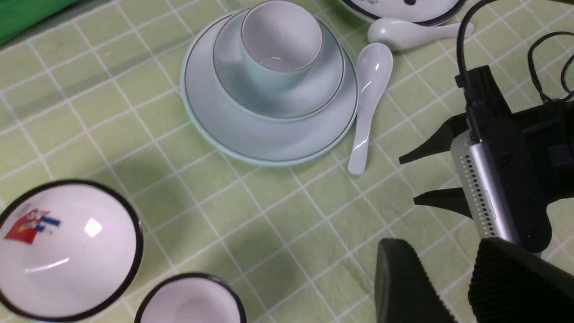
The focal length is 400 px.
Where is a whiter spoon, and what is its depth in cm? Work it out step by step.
Location: (373, 68)
Opposite edges: (354, 174), (378, 43)
Size in pixels = sqrt((378 - 354)^2 + (174 - 43)^2) = 133 px
True size ≈ 14.0 cm
Depth = focal length * true size / size in pixels = 400 * 14.0 / 133 = 42.1 cm
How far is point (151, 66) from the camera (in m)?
0.418
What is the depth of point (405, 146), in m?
0.433
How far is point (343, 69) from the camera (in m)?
0.395
